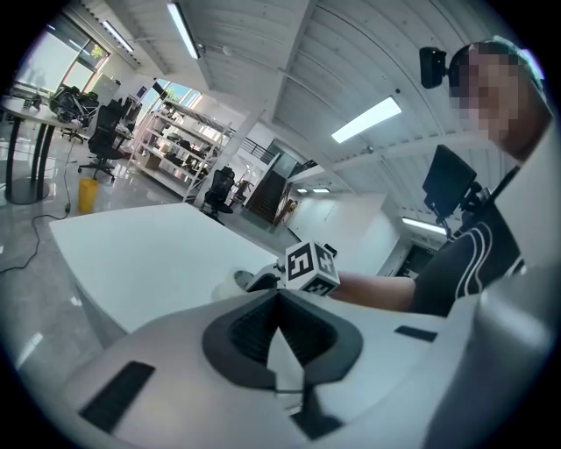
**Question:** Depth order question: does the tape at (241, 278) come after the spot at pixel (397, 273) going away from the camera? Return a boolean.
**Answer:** false

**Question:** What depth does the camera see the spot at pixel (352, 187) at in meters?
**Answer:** 3.43

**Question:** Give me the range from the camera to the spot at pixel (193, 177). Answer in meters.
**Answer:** 2.27

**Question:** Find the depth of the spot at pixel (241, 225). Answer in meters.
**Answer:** 3.25

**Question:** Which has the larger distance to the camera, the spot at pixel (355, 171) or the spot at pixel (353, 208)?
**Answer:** spot at pixel (353, 208)

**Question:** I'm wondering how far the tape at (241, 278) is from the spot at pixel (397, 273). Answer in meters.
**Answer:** 5.24

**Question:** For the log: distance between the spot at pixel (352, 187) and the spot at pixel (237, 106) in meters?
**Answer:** 3.71

